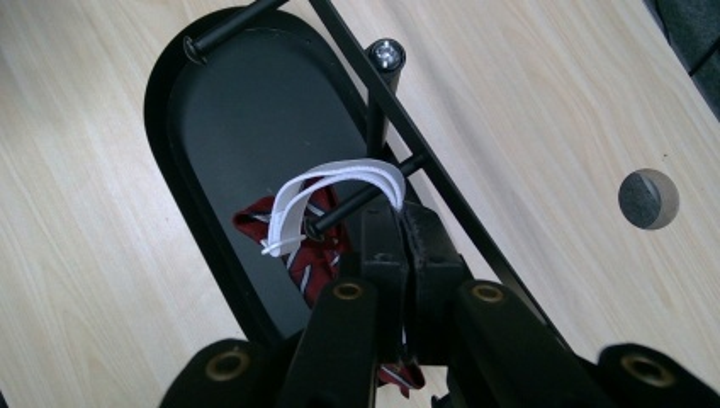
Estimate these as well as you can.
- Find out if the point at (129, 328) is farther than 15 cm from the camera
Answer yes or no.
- yes
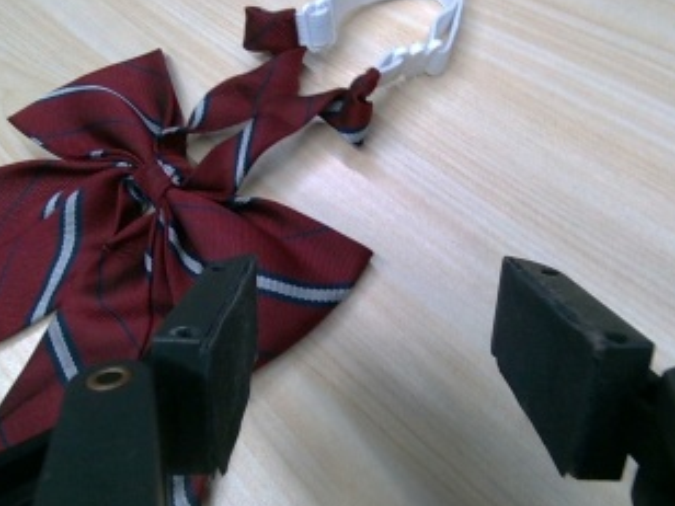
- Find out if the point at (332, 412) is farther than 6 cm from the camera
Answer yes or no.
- yes
